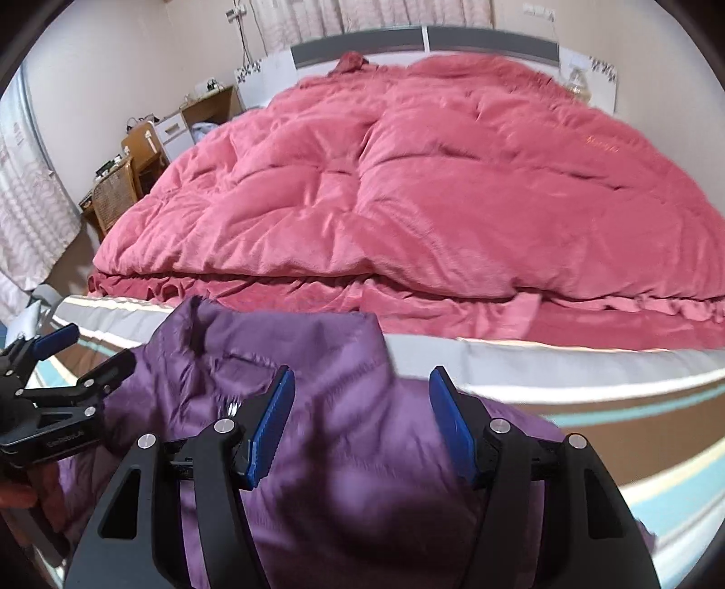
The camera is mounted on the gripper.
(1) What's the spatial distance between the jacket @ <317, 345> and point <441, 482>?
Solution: Going straight from the jacket @ <317, 345> to point <441, 482> covers 0.105 m.
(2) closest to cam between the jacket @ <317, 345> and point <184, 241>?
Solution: Depth-wise, of the jacket @ <317, 345> and point <184, 241>, the nearer is the jacket @ <317, 345>.
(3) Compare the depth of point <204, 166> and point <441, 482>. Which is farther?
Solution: As for point <204, 166> and point <441, 482>, the farther away is point <204, 166>.
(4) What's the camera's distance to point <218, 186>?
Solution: Point <218, 186> is at a depth of 0.493 m.
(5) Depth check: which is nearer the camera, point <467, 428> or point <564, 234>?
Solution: From the camera's viewpoint, the closer of point <467, 428> and point <564, 234> is point <467, 428>.
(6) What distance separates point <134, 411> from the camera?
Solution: Looking through the camera, point <134, 411> is about 0.149 m away.
